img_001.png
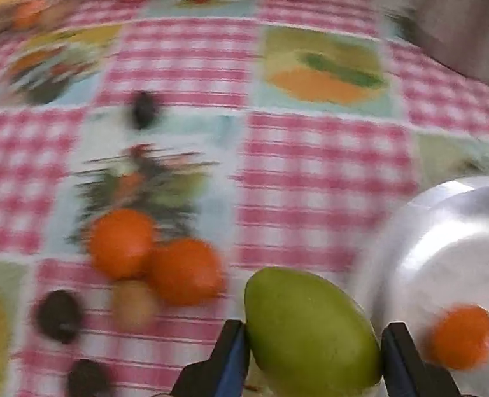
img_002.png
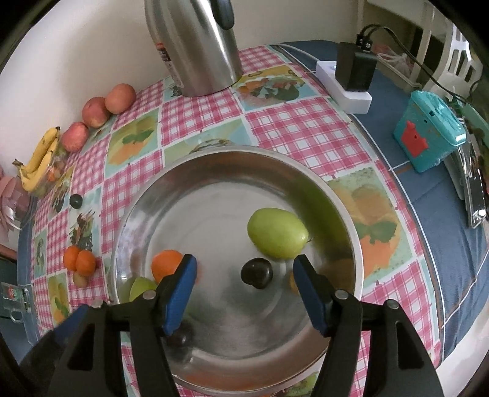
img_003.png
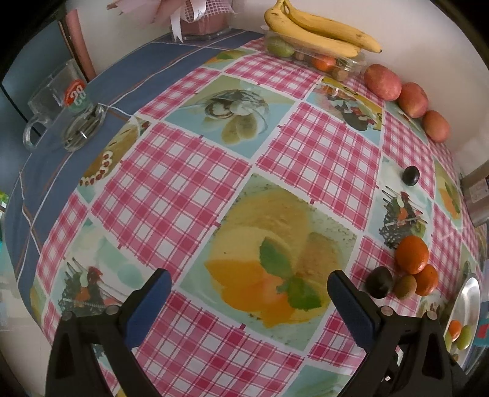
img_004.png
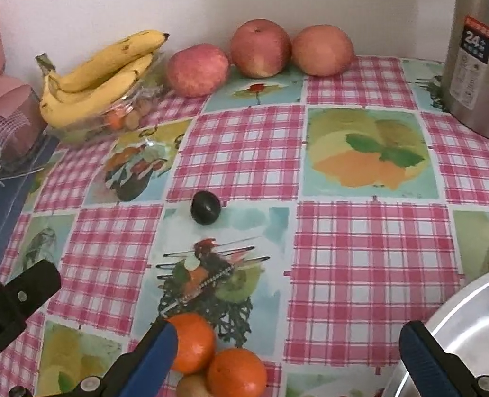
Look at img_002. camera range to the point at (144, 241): 185 millimetres.
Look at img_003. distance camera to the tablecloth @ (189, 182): 159 millimetres.
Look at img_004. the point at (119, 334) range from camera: 204 millimetres.
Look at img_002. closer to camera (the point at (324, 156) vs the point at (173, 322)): The point at (173, 322).
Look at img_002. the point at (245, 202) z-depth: 186 millimetres.
